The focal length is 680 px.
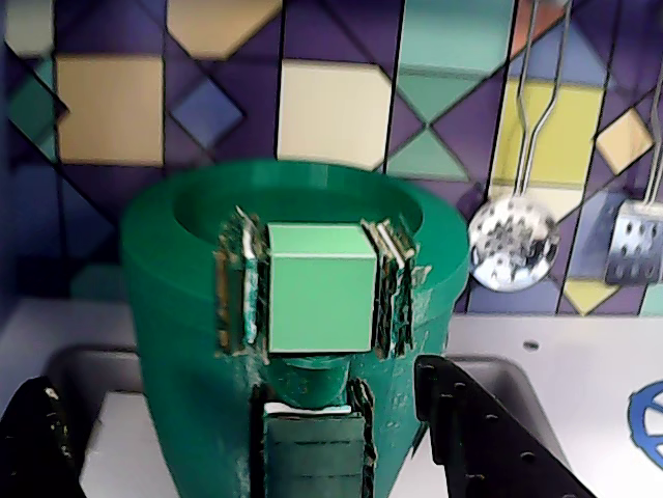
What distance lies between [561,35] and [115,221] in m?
0.240

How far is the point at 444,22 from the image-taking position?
31.4cm

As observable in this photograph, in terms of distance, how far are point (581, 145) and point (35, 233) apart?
0.284m

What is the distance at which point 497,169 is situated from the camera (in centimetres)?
34.7

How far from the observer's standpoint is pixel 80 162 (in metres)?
0.323

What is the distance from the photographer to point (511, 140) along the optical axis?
1.119 ft

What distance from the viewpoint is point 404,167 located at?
34.1cm

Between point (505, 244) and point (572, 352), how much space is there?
74 millimetres

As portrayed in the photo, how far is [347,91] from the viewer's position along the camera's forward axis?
322 mm

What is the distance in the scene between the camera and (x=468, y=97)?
33.0cm

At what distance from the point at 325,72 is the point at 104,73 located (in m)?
0.103

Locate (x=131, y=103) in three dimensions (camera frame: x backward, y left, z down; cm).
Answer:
(-31.4, 10.5, -6.7)

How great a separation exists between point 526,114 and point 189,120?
0.544 feet

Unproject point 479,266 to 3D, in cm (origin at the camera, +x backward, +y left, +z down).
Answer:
(-34.7, -6.3, 1.0)

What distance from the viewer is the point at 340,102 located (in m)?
0.324

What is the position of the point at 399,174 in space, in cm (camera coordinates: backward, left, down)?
(-34.2, -2.2, -3.6)

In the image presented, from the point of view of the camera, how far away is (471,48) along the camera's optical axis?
320 mm

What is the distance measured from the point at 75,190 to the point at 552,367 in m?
0.258
